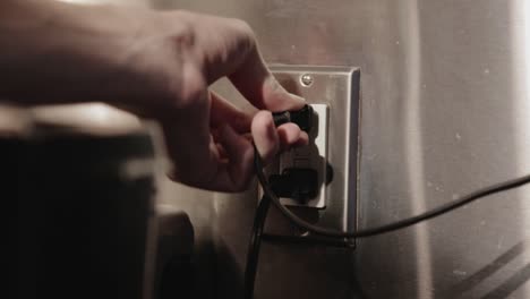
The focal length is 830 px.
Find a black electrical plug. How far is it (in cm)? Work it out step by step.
Pixel: (296, 184)
Edge pixels: (270, 182), (317, 185)
Apparent size = √((317 - 270)² + (185 - 182)²) = 47 px
True size ≈ 3.0 cm
Depth = focal length · true size / apparent size = 830 · 3.0 / 47 = 53.0 cm
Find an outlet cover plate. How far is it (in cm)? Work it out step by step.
Pixel: (338, 135)
Edge pixels: (322, 67), (347, 230)
Apparent size = √((347 - 322)² + (230 - 67)²) = 165 px
True size ≈ 10.7 cm
Depth = focal length · true size / apparent size = 830 · 10.7 / 165 = 53.8 cm
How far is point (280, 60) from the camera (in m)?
0.56
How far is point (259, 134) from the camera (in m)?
0.47
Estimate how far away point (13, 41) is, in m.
0.38
